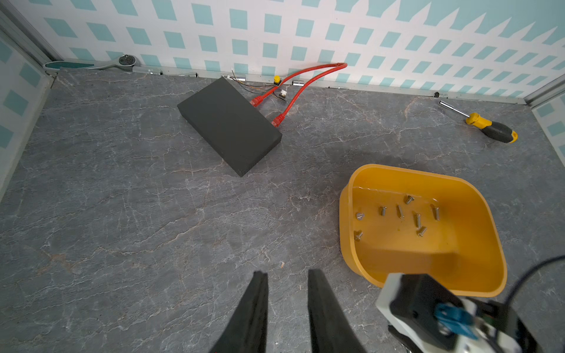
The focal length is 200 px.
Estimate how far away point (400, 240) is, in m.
0.342
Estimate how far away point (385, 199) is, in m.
0.363
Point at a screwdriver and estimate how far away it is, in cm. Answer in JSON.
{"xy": [492, 129], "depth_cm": 46.2}
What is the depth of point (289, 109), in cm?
40.3
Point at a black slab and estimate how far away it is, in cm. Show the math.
Pixel: (229, 126)
Edge pixels: (199, 90), (263, 157)
Size in the image = sqrt((263 - 199)^2 + (157 - 90)^2) = 93 px
Real size ≈ 16.1 cm
Depth = focal length * real size / size in the image = 200 * 16.1 / 93 = 34.6 cm
